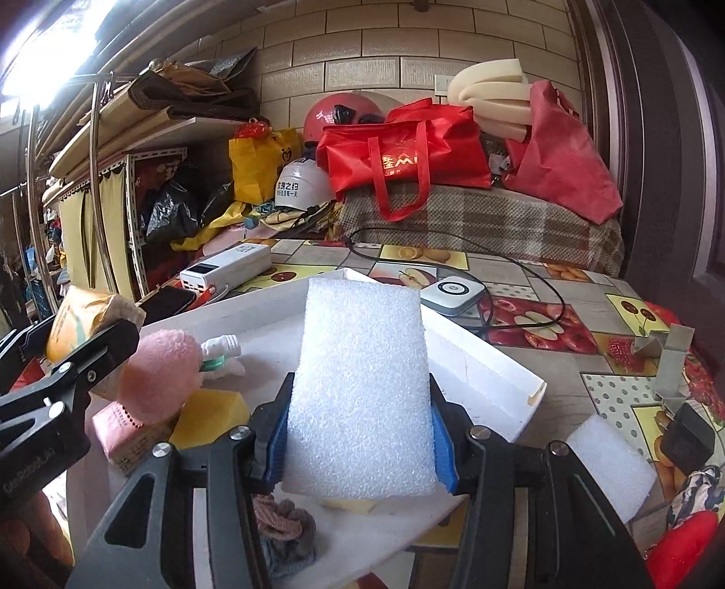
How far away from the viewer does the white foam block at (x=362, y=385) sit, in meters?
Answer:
Somewhere near 0.100 m.
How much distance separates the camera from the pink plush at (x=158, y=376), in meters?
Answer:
0.124 m, roughly.
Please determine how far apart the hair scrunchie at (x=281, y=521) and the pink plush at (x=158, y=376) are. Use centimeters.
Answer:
Looks like 10.1 cm.
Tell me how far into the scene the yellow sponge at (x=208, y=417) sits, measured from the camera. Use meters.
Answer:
The camera is 0.141 m from the yellow sponge at (x=208, y=417).
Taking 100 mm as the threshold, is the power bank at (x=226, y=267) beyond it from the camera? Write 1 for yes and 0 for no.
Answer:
1
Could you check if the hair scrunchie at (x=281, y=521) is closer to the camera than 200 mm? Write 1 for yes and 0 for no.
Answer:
1
